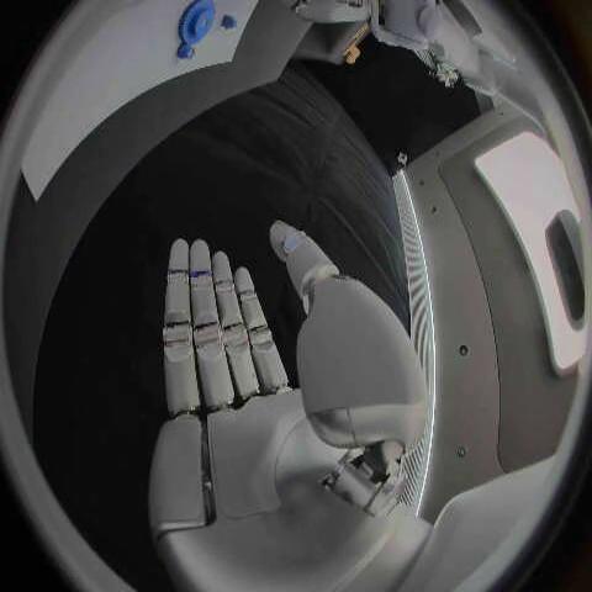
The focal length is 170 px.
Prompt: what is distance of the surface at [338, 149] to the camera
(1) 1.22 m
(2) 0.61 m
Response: 1

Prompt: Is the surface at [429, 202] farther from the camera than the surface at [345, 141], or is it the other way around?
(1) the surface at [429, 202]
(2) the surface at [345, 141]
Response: 1

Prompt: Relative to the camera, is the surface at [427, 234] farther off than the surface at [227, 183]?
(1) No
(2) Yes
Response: 2

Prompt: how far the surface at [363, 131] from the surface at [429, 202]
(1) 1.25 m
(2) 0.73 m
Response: 1

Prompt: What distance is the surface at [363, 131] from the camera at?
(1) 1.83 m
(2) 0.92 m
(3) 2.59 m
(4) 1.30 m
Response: 1

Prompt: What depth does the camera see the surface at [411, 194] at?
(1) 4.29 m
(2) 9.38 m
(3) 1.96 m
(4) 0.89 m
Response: 3

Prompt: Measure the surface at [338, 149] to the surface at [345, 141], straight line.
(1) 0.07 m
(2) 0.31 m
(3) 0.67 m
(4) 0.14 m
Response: 2

